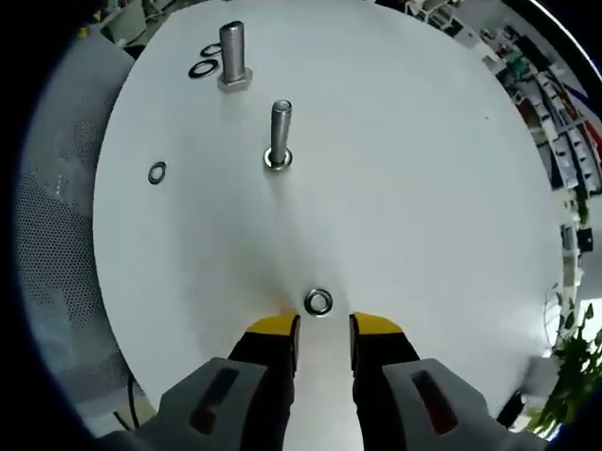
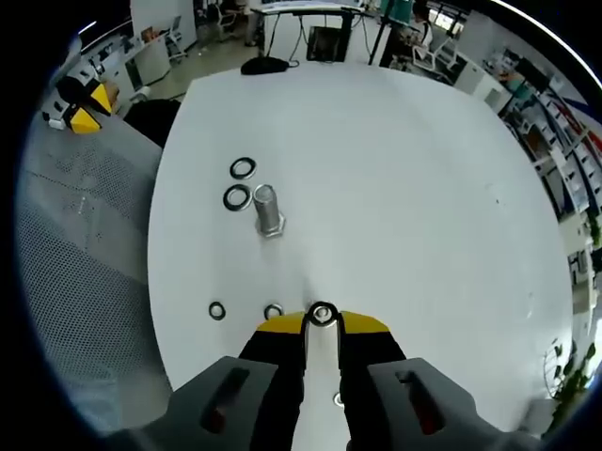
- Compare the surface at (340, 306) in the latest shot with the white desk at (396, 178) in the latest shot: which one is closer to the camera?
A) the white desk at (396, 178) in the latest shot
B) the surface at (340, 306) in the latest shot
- B) the surface at (340, 306) in the latest shot
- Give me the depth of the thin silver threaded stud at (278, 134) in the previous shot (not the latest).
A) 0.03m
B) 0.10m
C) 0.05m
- B) 0.10m
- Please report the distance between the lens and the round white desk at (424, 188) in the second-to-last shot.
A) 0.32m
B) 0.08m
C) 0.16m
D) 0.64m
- C) 0.16m
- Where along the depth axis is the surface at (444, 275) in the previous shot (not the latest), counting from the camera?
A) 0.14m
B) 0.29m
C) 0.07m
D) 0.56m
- A) 0.14m
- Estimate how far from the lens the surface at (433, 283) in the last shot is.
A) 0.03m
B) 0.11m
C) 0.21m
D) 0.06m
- C) 0.21m
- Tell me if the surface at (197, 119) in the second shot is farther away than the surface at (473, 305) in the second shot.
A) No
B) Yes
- B) Yes
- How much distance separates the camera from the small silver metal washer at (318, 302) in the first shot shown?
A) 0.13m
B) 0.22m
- A) 0.13m
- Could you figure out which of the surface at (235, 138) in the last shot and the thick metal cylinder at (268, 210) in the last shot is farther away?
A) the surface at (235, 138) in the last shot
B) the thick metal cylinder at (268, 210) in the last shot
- A) the surface at (235, 138) in the last shot
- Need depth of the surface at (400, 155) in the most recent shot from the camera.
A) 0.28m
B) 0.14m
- A) 0.28m
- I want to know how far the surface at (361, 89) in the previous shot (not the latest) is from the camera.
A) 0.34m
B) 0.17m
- B) 0.17m
